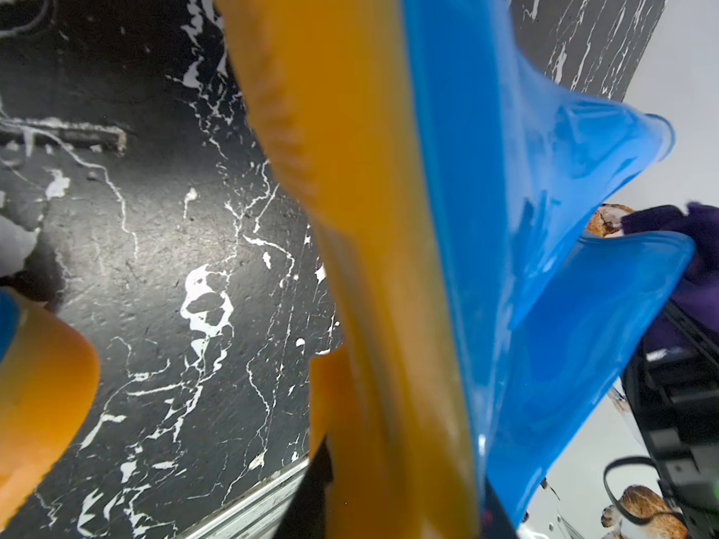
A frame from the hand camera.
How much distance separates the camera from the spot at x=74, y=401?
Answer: approximately 0.117 meters
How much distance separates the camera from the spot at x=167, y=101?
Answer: approximately 0.134 meters
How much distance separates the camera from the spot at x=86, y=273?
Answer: approximately 0.147 meters
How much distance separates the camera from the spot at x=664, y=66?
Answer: approximately 0.455 meters
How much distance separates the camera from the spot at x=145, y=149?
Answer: approximately 0.137 meters
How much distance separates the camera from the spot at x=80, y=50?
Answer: approximately 0.114 meters
